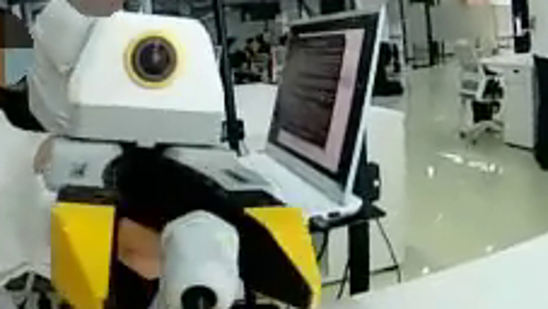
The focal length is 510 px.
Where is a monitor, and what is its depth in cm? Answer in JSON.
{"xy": [331, 54], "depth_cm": 71.3}
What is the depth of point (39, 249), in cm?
31.7
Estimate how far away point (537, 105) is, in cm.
314.1
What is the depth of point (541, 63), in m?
3.075
